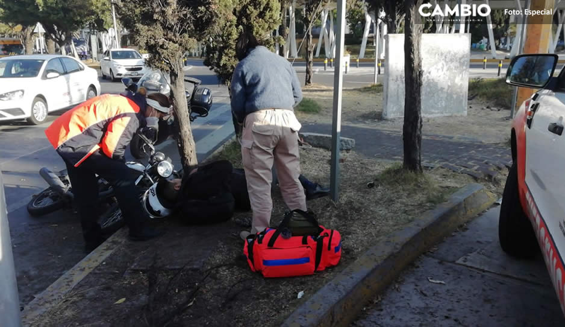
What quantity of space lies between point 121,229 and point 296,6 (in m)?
19.2

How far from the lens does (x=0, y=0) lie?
3244cm

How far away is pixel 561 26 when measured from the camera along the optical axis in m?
29.9

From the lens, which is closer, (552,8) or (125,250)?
(125,250)

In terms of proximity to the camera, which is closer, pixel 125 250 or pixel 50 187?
pixel 125 250

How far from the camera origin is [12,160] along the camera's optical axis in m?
8.06

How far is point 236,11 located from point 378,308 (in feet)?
16.3

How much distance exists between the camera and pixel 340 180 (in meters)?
5.54

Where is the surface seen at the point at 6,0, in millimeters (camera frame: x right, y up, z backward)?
(-18497, 10913, -32438)

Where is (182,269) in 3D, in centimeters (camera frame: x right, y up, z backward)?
(-74, -79, -360)

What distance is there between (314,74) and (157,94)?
21606 millimetres

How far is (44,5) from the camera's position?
31.8 m

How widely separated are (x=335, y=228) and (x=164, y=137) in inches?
129

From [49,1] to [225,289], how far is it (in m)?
33.9

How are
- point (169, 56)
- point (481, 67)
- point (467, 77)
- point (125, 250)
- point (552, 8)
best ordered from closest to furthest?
point (125, 250) < point (169, 56) < point (552, 8) < point (467, 77) < point (481, 67)

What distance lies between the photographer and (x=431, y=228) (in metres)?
4.18

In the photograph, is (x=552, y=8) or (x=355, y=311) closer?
(x=355, y=311)

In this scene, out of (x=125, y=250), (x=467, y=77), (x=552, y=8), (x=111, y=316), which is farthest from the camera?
(x=467, y=77)

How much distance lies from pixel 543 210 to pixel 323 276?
148cm

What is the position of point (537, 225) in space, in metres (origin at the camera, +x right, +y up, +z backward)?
(1.46, -0.36, -2.76)

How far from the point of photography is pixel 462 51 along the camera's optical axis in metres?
10.6

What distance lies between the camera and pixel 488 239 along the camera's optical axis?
4.30 m

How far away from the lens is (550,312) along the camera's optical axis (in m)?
3.15
